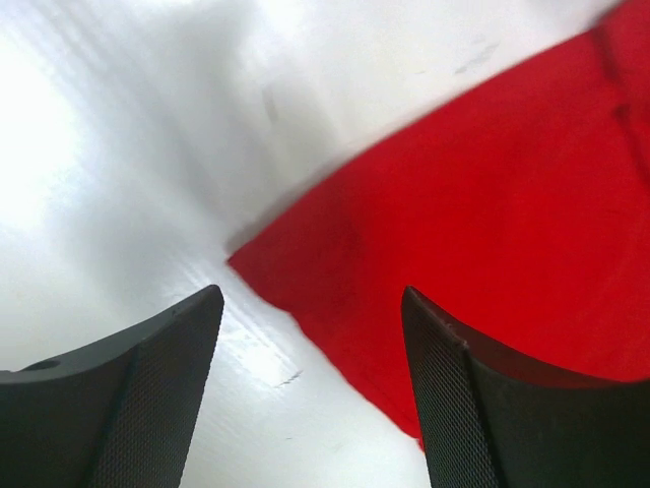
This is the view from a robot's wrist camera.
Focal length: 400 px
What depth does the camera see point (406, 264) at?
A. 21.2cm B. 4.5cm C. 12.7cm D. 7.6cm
A
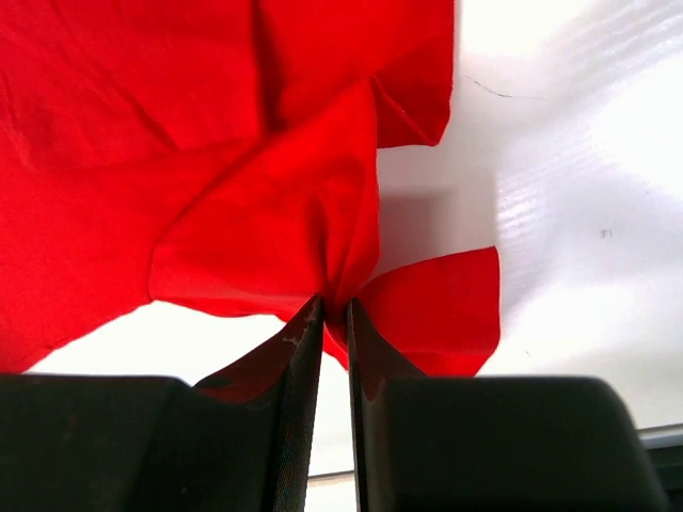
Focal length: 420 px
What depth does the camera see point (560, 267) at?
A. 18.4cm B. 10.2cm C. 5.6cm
A
